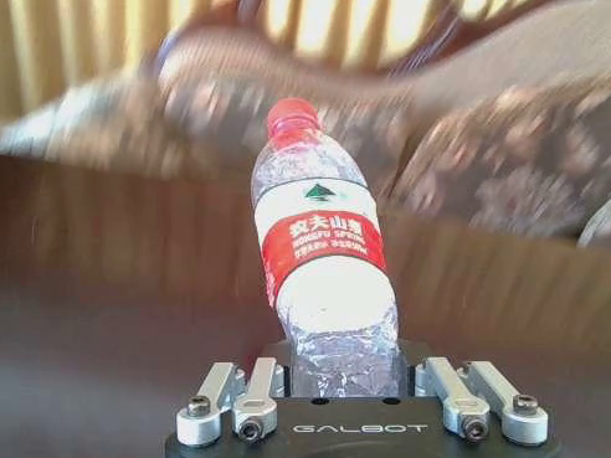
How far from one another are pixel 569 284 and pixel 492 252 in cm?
6.7

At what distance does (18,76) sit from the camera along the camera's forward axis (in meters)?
2.19

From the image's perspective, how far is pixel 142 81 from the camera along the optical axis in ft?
4.74

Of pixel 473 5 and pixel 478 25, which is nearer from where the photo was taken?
pixel 478 25

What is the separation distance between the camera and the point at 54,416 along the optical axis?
238 millimetres

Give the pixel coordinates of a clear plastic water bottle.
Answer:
(321, 243)

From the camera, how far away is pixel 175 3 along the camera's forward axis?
2025 mm

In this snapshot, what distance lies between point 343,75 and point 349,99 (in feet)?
0.45

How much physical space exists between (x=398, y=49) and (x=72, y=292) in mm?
1916

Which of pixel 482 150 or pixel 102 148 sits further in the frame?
pixel 482 150

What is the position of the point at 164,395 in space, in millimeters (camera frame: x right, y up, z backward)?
(-74, -88, -258)

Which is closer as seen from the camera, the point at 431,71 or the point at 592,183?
the point at 592,183

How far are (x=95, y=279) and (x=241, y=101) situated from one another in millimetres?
1084

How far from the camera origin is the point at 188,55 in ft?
4.91

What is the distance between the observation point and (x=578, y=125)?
1.29 m

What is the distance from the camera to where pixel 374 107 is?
1406mm

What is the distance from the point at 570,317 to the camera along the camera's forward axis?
1.189ft

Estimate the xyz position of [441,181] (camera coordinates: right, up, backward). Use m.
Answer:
(0.376, 0.130, -1.346)
